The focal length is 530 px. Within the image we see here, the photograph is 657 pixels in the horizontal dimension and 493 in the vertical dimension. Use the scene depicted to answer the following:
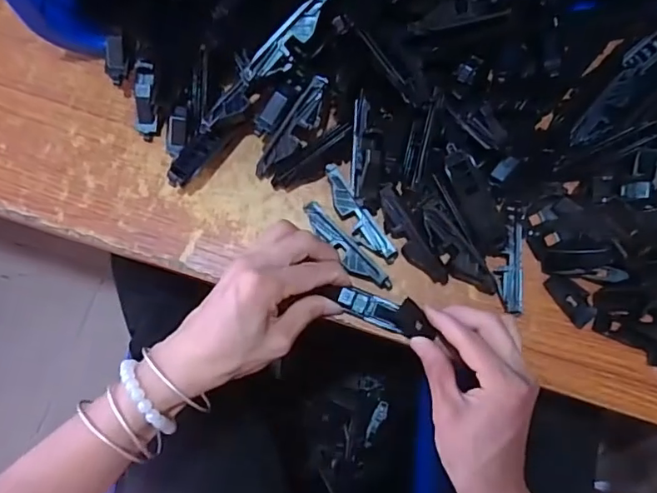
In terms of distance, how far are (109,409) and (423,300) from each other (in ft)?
0.717

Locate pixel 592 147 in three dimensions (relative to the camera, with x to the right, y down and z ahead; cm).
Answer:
(19.6, -7.3, 38.8)

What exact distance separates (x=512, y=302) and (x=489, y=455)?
0.110m

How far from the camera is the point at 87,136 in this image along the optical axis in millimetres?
395

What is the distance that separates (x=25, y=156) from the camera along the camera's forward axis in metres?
0.390

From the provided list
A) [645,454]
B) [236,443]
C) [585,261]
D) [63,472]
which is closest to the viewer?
[63,472]

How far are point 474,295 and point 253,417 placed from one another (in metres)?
0.258

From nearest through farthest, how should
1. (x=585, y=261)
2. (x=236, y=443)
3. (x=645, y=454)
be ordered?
1. (x=585, y=261)
2. (x=236, y=443)
3. (x=645, y=454)

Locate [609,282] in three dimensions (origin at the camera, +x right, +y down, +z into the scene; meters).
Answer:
(0.207, 0.027, 0.386)

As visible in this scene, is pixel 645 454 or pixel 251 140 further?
pixel 645 454

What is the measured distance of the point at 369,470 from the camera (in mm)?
805

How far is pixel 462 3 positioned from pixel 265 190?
0.191 meters

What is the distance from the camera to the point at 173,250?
0.384 m

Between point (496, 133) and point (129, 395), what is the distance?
0.288m

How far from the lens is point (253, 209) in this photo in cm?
39.3

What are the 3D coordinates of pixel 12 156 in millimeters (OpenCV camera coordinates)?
(-227, -64, 389)

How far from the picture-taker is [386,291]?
383mm

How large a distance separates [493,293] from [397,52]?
18.0cm

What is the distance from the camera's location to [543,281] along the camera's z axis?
1.285 ft

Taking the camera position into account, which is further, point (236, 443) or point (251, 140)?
point (236, 443)

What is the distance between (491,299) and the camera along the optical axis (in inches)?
15.18

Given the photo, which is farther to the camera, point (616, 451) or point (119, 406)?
point (616, 451)

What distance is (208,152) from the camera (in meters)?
0.382
